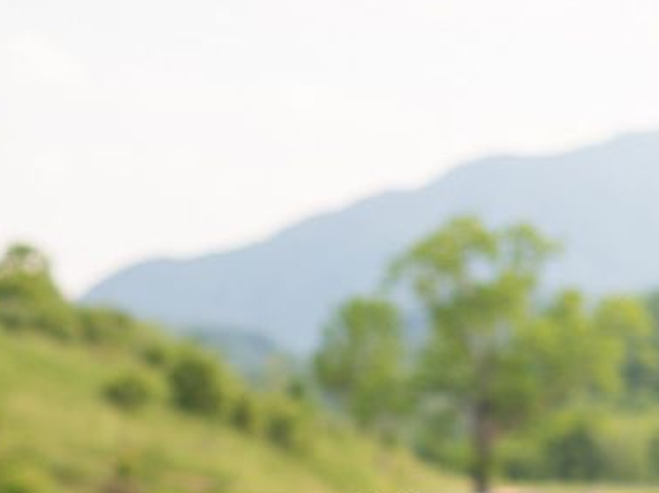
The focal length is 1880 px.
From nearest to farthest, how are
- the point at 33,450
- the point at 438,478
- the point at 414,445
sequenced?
the point at 33,450 → the point at 438,478 → the point at 414,445

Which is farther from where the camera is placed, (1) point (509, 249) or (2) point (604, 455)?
(2) point (604, 455)

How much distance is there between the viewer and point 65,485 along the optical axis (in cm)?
3621

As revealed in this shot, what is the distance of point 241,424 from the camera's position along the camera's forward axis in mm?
43690

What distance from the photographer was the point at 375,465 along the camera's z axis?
48.2 m

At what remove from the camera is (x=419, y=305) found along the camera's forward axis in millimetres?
59196

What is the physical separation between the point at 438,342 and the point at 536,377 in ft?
10.9

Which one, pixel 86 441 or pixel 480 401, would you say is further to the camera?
pixel 480 401

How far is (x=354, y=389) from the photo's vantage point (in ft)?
204

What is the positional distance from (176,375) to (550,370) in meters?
17.4

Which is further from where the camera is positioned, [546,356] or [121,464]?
[546,356]

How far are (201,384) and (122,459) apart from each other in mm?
5543

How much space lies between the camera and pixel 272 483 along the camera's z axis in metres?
40.7

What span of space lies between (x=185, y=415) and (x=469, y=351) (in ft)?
57.1

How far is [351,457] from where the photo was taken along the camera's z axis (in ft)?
152

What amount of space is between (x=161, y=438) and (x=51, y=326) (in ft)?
19.7

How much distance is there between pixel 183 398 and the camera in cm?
4285

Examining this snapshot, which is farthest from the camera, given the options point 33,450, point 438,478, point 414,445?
point 414,445

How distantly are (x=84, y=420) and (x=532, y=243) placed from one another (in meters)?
23.3

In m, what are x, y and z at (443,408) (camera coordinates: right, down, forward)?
(3.57, 5.07, 58.76)

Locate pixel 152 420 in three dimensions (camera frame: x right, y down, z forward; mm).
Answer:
(-3923, 3865, 41668)

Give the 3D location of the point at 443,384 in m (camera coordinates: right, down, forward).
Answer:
(3.51, 4.24, 57.72)

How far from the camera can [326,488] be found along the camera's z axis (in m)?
42.2
